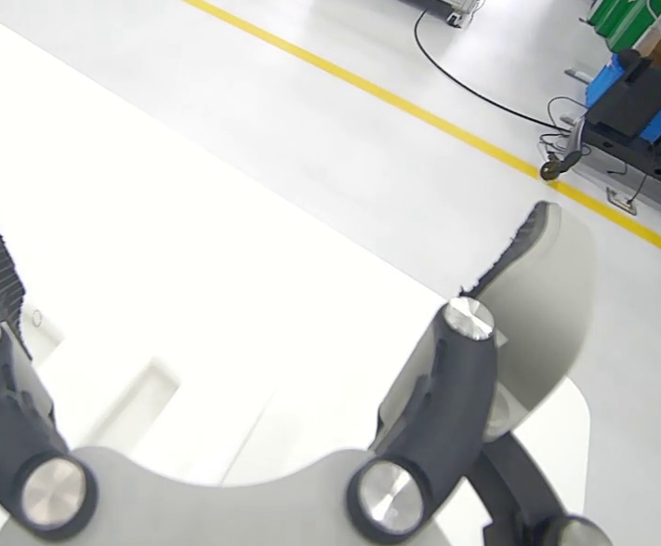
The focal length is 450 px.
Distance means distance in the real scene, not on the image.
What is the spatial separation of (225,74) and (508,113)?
4.605ft

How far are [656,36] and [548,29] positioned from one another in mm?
1139

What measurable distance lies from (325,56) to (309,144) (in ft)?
2.339

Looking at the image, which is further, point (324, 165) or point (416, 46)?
point (416, 46)

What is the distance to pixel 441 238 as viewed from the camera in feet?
4.803

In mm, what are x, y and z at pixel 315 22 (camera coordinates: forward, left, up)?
(2147, 66, 1279)

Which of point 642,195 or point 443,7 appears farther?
point 443,7

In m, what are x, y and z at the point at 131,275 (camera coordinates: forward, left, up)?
(0.280, 0.132, -0.005)

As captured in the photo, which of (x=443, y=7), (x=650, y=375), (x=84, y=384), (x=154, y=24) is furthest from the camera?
(x=443, y=7)

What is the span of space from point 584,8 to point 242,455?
5.374 metres

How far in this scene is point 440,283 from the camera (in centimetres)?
134.7

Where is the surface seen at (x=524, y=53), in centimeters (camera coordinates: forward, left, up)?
(286.8, -124.8, 138.8)

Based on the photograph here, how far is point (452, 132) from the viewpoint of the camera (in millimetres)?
1901

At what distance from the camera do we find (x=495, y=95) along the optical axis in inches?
89.78

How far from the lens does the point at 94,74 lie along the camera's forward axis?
4.423 feet

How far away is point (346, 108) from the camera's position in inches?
68.40

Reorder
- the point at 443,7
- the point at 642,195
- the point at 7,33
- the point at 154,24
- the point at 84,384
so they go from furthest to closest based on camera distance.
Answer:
the point at 443,7, the point at 642,195, the point at 154,24, the point at 7,33, the point at 84,384

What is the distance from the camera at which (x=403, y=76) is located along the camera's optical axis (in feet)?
6.797

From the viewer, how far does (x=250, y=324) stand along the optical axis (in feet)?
0.990

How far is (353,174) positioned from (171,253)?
1.221 m

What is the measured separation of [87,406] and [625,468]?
132.9 centimetres

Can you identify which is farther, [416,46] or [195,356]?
[416,46]

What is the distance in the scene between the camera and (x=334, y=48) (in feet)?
6.664
